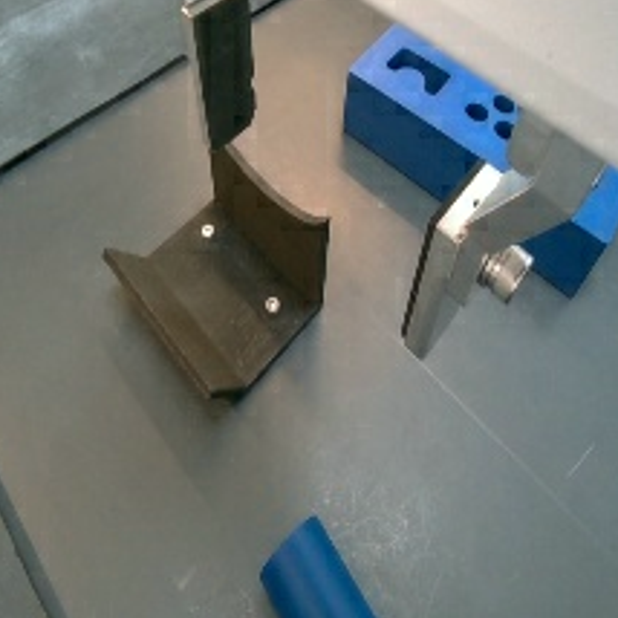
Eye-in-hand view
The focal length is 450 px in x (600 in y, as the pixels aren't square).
How far is the spot at (38, 382) from where the picture was taken?
Answer:
~0.308 m
how far apart the spot at (206, 264) and the fixture at (223, 290)
Don't guess: give not visible if it isn't shown.
Answer:
~0.024 m
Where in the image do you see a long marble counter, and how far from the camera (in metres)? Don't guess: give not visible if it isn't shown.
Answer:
not visible
Farther one, the spot at (99, 73) or the spot at (524, 203)?
Answer:
the spot at (99, 73)
